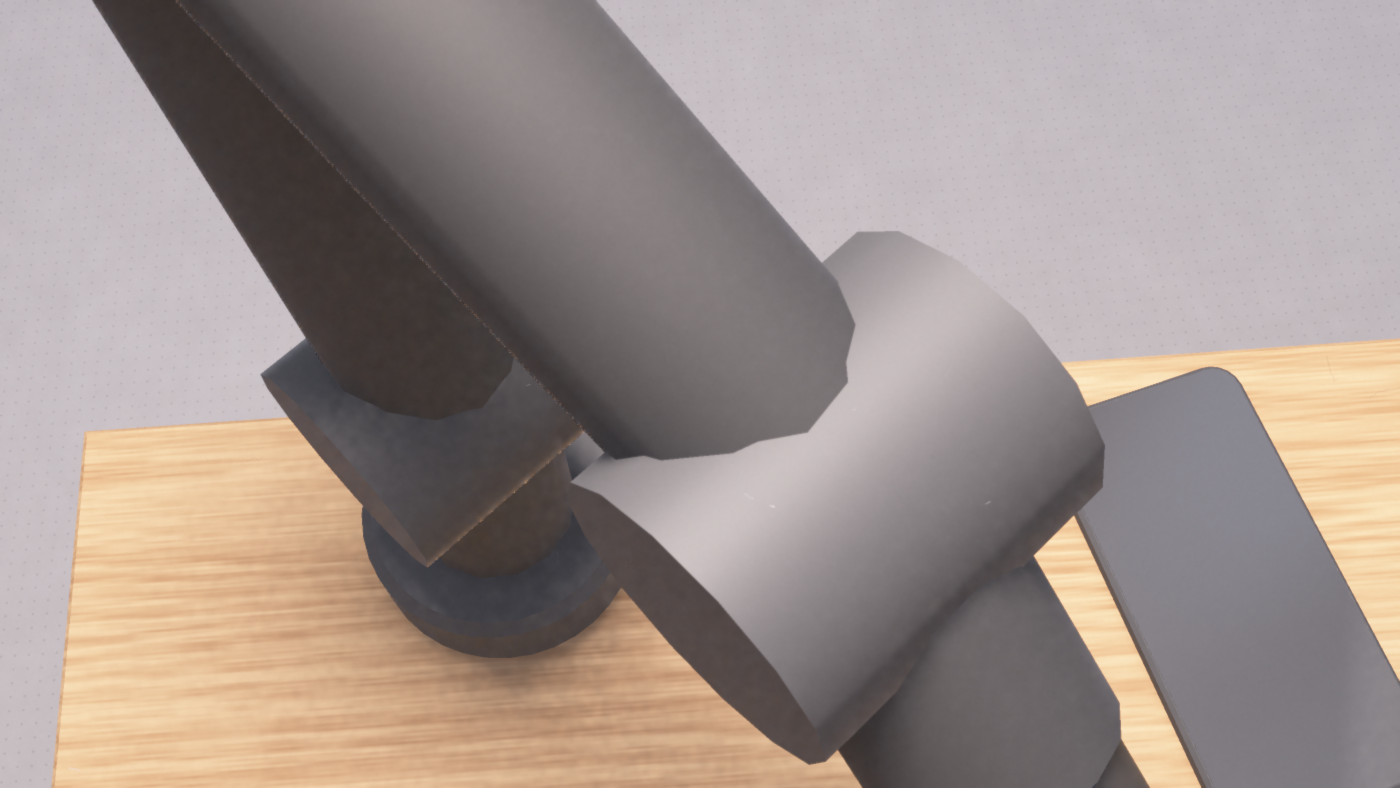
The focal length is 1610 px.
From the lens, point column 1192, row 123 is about 1.54 metres away.
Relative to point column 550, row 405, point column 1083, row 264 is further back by 1.04 metres.
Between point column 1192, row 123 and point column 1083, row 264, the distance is 0.19 metres.
